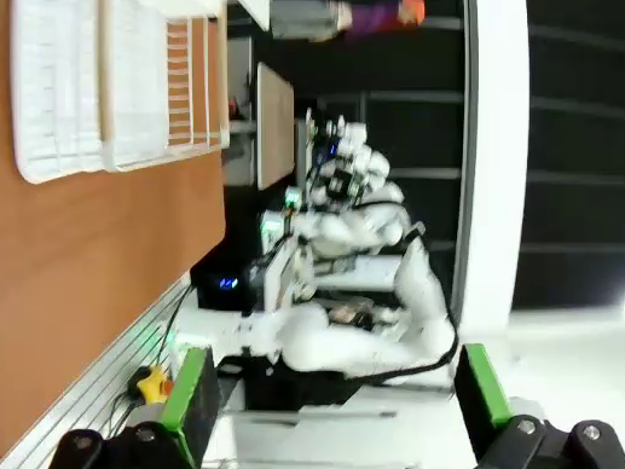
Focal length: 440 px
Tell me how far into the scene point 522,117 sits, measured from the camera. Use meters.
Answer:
It's about 3.401 meters away.
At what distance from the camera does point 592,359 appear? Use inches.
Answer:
That's 123.0 inches.
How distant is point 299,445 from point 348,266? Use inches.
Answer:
roughly 51.0 inches
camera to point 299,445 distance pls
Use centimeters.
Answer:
Roughly 274.1 centimeters.
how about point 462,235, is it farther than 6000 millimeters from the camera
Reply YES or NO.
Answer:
NO
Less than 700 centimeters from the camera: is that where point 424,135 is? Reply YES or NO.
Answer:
YES
